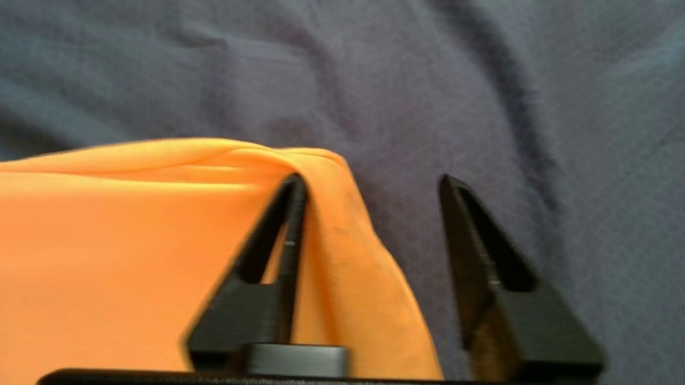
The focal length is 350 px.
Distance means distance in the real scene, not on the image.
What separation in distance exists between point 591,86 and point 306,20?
0.572 feet

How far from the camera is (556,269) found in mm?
166

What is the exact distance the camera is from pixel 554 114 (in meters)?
0.196

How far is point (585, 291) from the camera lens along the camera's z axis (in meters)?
0.165

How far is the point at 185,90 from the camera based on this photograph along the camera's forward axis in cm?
18.5

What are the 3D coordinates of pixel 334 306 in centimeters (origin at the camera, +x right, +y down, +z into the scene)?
(-0.3, 4.2, 13.0)

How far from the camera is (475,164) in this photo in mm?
182

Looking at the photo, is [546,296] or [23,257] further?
[23,257]

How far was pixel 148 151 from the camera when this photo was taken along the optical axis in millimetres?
152

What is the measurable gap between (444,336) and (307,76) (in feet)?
0.495

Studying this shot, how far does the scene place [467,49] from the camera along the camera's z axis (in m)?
0.207

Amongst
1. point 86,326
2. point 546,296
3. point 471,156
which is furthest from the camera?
point 471,156

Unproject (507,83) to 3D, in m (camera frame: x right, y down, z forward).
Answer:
(0.096, -0.065, 0.200)

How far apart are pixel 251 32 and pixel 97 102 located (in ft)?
0.296

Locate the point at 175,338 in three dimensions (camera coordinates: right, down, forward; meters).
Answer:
(-0.068, 0.058, 0.141)

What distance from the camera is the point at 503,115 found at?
0.633ft

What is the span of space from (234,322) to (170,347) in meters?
0.093

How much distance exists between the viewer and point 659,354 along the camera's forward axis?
0.160 m

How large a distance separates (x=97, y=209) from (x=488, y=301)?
0.154 metres

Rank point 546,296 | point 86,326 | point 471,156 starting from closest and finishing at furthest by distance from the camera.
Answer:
point 546,296 → point 86,326 → point 471,156

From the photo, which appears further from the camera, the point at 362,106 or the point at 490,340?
the point at 362,106

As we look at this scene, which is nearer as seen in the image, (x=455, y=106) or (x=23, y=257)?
(x=23, y=257)

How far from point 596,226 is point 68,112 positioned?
276mm
